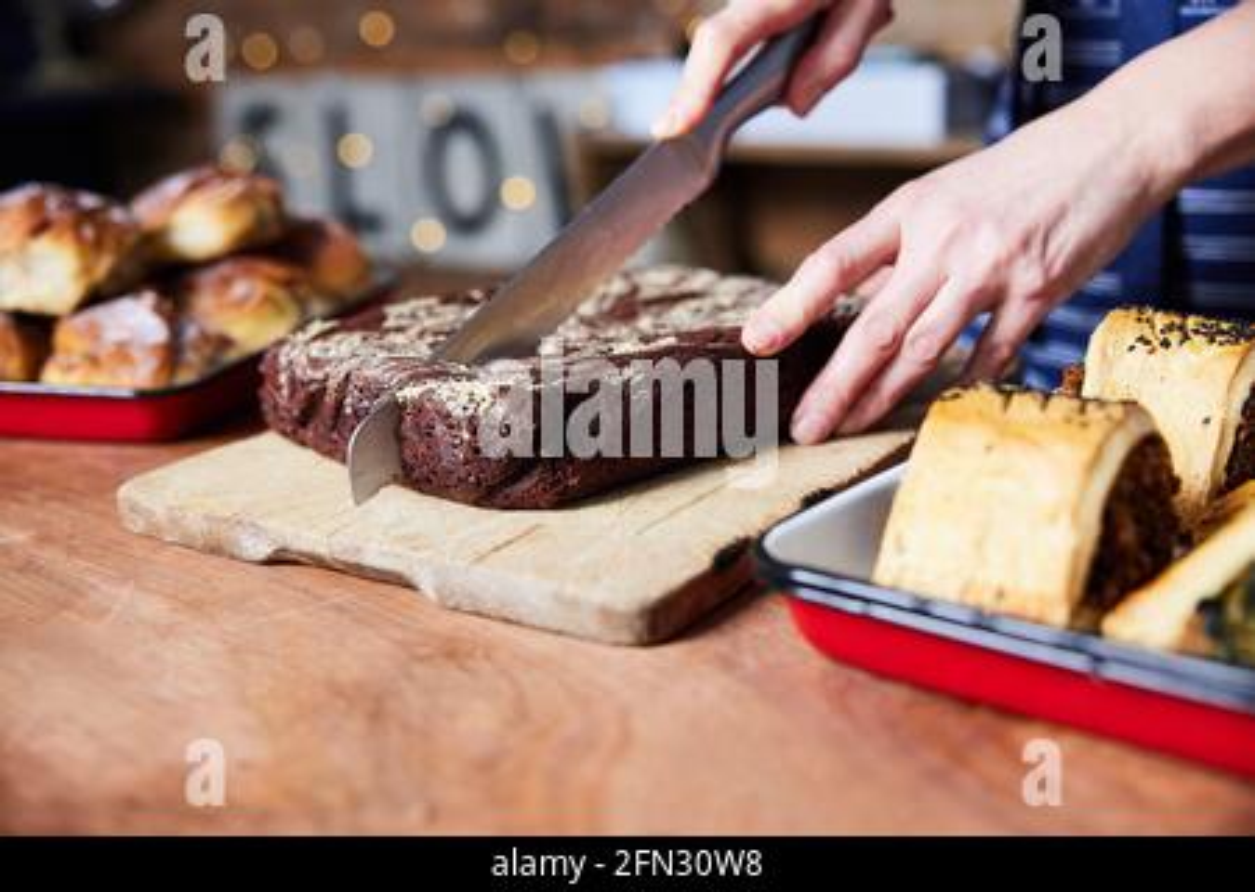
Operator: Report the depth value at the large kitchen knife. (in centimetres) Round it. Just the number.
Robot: 109
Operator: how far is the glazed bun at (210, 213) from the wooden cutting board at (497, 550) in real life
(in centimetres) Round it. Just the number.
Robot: 42
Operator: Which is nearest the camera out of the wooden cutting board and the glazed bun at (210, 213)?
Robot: wooden cutting board
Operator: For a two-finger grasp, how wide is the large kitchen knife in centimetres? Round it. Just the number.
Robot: 3
